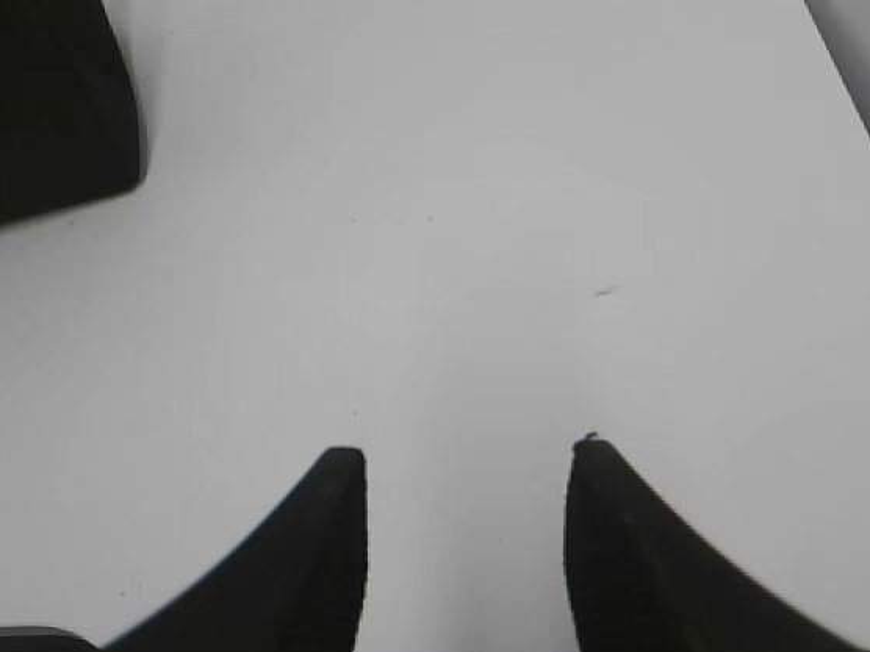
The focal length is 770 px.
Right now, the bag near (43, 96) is 33.8 centimeters from the gripper tips.
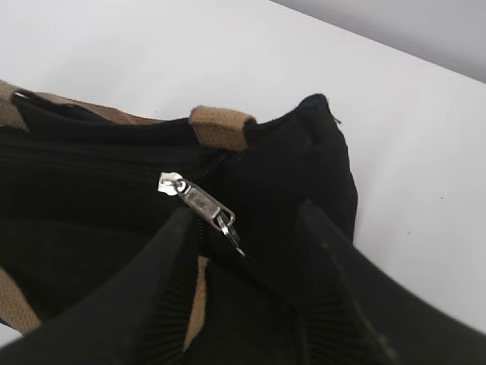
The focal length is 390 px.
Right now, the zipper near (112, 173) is 6.3 centimeters from the gripper tips.
